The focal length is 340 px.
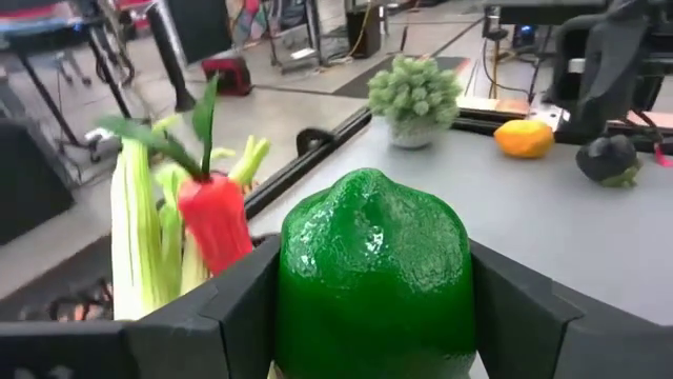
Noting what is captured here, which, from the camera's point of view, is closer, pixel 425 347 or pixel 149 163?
pixel 425 347

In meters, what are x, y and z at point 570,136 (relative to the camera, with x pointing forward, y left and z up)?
(0.517, -0.353, 0.086)

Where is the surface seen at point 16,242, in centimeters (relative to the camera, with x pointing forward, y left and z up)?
(191.7, 183.6, -28.3)

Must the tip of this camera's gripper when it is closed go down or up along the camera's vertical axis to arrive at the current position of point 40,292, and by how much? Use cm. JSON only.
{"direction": "down", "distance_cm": 44.3}

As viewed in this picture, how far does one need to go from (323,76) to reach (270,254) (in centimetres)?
384.3

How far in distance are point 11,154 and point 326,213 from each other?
8.203 feet

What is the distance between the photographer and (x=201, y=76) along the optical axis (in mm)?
4027

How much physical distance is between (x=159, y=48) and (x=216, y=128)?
984 mm

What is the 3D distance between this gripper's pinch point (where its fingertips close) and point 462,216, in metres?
0.339

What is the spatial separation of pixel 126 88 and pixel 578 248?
144.27 inches

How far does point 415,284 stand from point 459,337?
0.71 inches

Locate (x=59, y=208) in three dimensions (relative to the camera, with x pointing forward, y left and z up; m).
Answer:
(2.086, 1.733, -0.101)

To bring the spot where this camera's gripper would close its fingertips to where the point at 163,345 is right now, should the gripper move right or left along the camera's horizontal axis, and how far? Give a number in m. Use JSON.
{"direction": "left", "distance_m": 0.033}

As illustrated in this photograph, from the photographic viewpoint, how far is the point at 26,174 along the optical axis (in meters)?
1.908

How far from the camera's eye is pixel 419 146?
0.564m

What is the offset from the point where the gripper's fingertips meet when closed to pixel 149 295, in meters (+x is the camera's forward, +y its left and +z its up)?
(0.107, 0.131, -0.046)

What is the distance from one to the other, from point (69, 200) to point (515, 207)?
2568 millimetres

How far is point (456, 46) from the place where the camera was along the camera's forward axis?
12.114ft

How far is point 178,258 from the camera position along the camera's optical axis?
24.3cm

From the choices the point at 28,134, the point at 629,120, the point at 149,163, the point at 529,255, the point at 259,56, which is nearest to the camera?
the point at 149,163

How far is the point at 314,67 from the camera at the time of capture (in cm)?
402.3

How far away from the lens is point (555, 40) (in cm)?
24.5

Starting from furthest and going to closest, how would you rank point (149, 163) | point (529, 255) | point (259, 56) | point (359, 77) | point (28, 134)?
point (259, 56) > point (359, 77) > point (28, 134) > point (529, 255) > point (149, 163)

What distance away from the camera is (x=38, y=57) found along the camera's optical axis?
7.779 ft

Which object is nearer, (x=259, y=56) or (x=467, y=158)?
(x=467, y=158)

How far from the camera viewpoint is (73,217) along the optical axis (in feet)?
6.762

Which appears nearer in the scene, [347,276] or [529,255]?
[347,276]
